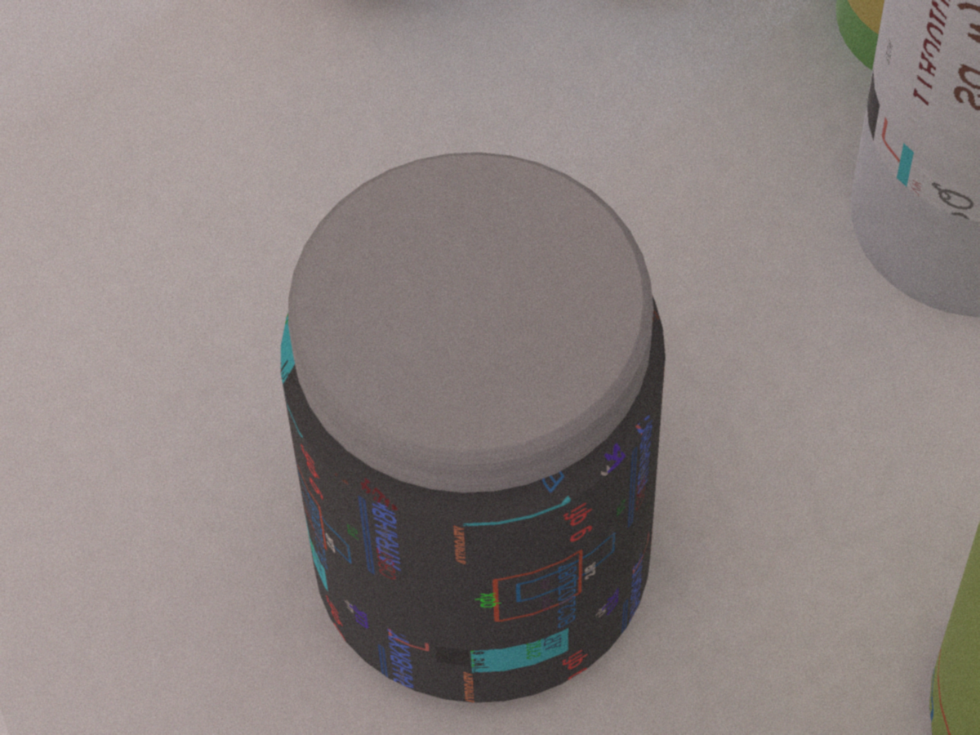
In this image, the depth of the jar at (475, 423) is roughly 49.7 centimeters.
Pixel (371, 356) and the jar at (475, 423) sit about 2.4 centimeters from each other.
Measured in 3D, the distance from pixel (331, 579) to pixel (963, 712) is 13.3 centimeters.
